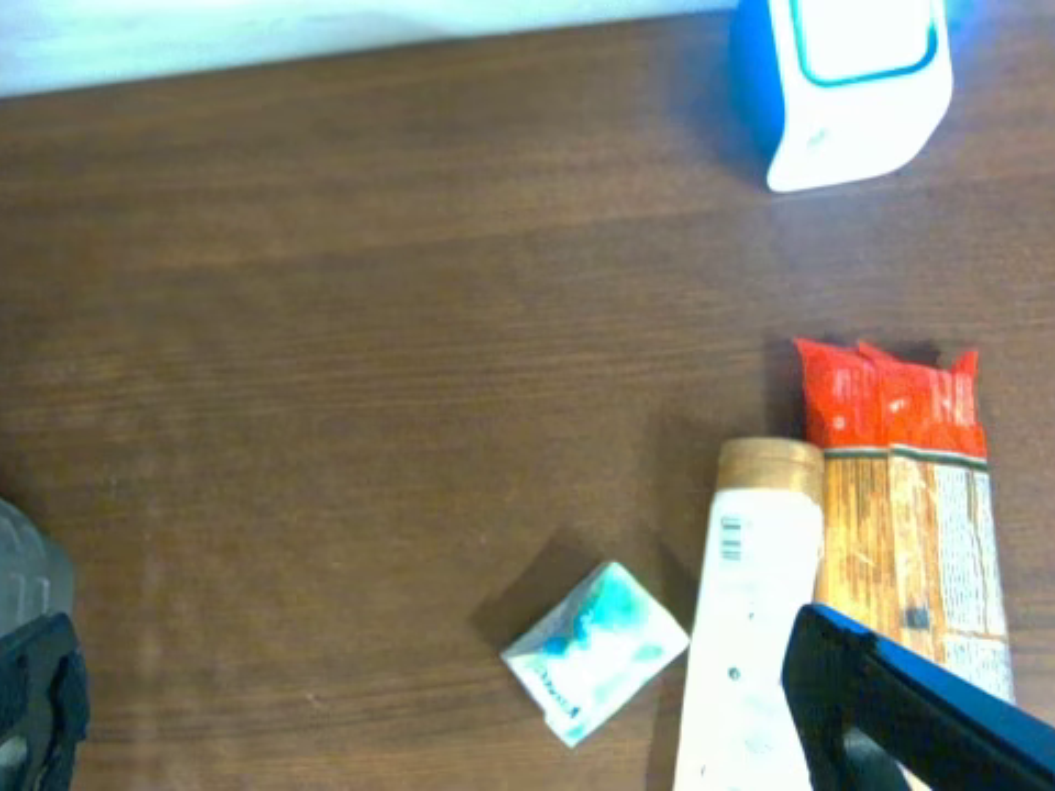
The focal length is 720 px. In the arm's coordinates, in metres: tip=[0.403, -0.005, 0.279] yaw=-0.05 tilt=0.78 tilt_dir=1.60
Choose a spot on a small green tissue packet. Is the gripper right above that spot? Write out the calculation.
Small green tissue packet: at (605, 638)
Going straight down, the gripper lands at: (478, 637)
Offset right in the image ≈ 0.060 m
Offset up in the image ≈ 0.000 m
Image right, in the arm's axes = (cos(yaw), sin(yaw)) = (cos(-0.05), sin(-0.05)) = (0.999, -0.050)
Image up, in the arm's axes = (-sin(yaw), cos(yaw)) = (0.050, 0.999)
Move = offset right × image right + offset up × image up = 0.060 × (0.999, -0.050) + 0.000 × (0.050, 0.999) = (0.060, -0.003) m
Target = tip + move = (0.403, -0.005) + (0.060, -0.003) = (0.463, -0.008) m
Length of the move = √(0.060² + (-0.003)²) = 0.060 m
Lined up (within 0.02 m)? 0.060 ≥ 0.02, so no
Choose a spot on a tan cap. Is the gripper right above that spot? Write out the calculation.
Tan cap: at (768, 462)
Going straight down, the gripper lands at: (478, 637)
Offset right in the image ≈ 0.141 m
Offset up in the image ≈ 0.082 m
Image right, in the arm's axes = (cos(yaw), sin(yaw)) = (cos(-0.05), sin(-0.05)) = (0.999, -0.050)
Image up, in the arm's axes = (-sin(yaw), cos(yaw)) = (0.050, 0.999)
Move = offset right × image right + offset up × image up = 0.141 × (0.999, -0.050) + 0.082 × (0.050, 0.999) = (0.145, 0.075) m
Target = tip + move = (0.403, -0.005) + (0.145, 0.075) = (0.548, 0.070) m
Length of the move = √(0.145² + 0.075²) = 0.163 m
Lined up (within 0.02 m)? 0.163 ≥ 0.02, so no
